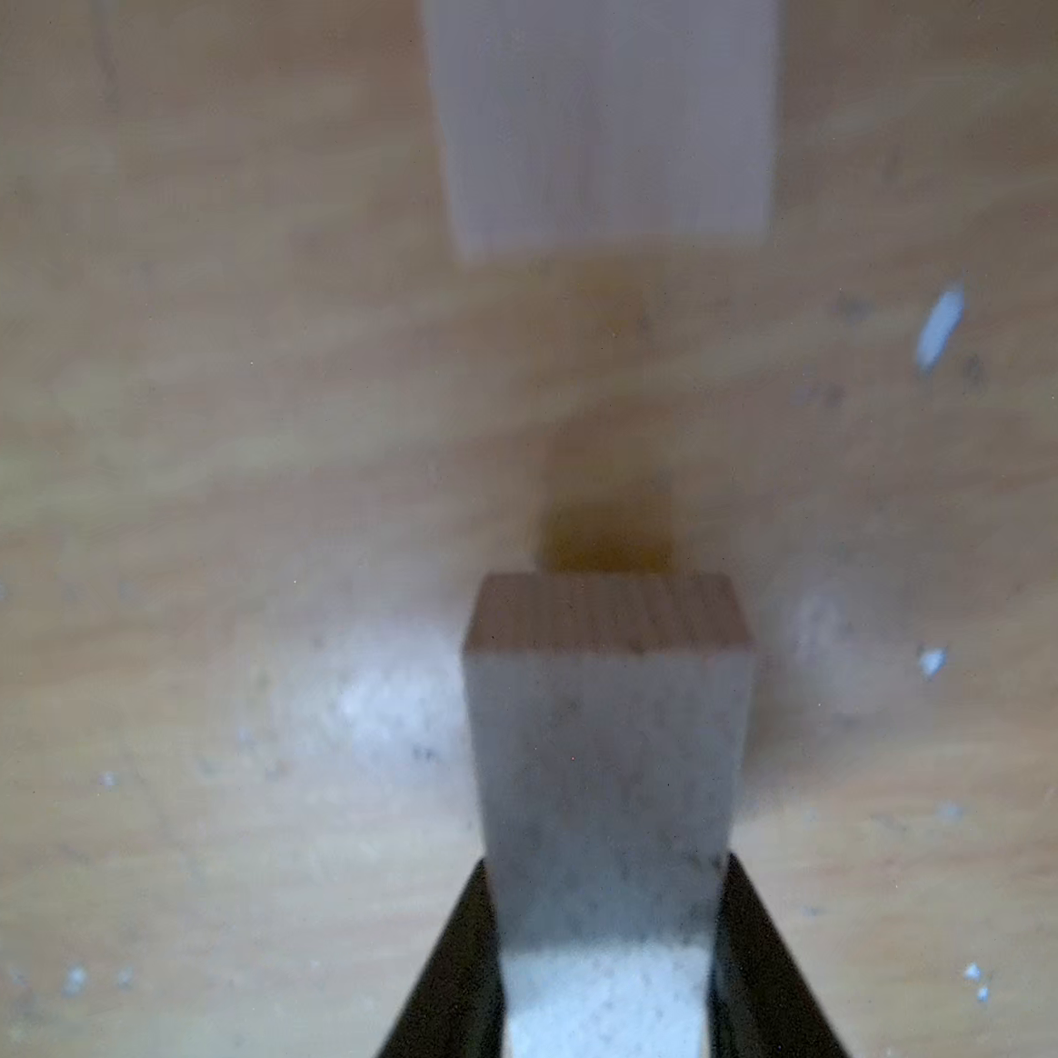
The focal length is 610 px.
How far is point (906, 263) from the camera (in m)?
0.07
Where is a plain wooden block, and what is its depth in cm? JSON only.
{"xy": [612, 974], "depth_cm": 8.0}
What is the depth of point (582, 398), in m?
0.07
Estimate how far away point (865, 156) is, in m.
0.07
